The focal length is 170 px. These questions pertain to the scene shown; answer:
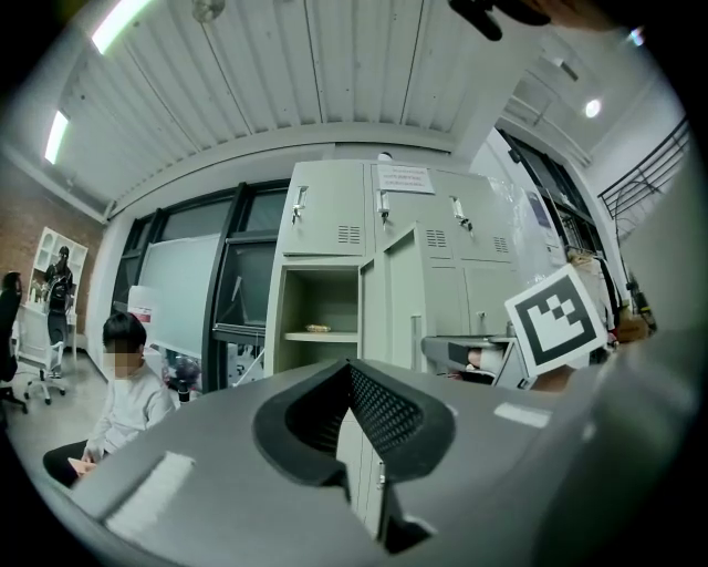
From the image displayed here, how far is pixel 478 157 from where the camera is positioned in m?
1.169

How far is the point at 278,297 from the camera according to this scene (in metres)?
0.474

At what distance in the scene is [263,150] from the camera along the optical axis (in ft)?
3.990

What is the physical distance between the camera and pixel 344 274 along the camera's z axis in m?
0.569

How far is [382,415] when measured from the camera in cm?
7.3

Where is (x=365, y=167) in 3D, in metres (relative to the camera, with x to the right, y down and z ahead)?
(0.052, -0.462, 0.596)

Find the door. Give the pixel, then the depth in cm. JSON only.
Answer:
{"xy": [397, 289], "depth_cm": 32.5}

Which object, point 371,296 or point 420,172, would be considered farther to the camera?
point 420,172

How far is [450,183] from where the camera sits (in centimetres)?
58.1

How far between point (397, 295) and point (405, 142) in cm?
162.0

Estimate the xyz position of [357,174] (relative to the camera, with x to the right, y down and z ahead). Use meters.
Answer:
(0.020, -0.419, 0.583)

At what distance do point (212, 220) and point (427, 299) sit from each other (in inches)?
88.08

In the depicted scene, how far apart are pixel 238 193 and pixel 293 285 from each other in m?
1.601

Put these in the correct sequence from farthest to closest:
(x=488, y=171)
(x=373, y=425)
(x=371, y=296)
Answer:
(x=488, y=171)
(x=371, y=296)
(x=373, y=425)

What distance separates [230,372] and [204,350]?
359mm

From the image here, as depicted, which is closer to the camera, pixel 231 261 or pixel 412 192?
pixel 412 192

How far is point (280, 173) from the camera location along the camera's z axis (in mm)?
1437

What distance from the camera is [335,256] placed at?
1.650 feet
